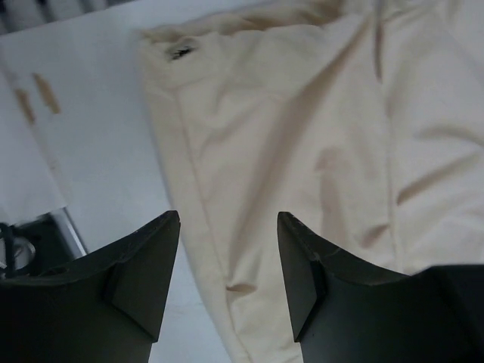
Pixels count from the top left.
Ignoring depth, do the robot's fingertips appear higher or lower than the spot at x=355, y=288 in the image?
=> higher
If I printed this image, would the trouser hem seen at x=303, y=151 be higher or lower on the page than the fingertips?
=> higher
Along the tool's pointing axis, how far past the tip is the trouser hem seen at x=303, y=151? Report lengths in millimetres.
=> 114 millimetres
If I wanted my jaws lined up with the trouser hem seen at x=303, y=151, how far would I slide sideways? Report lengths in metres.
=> right by 0.061 metres
